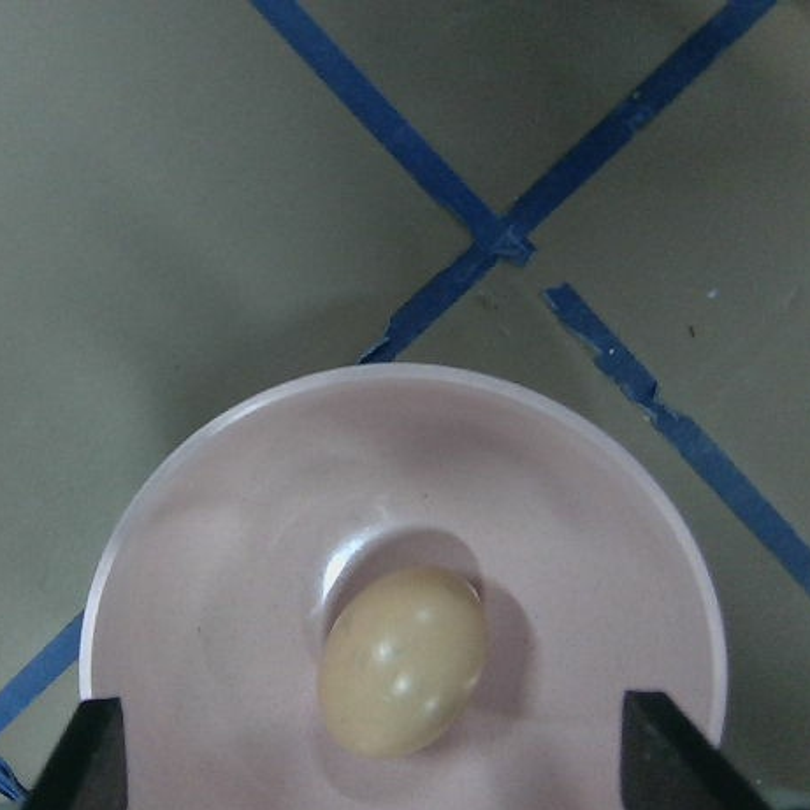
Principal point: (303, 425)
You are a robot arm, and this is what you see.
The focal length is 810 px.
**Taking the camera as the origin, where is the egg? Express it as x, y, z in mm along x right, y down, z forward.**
(27, 65, 221)

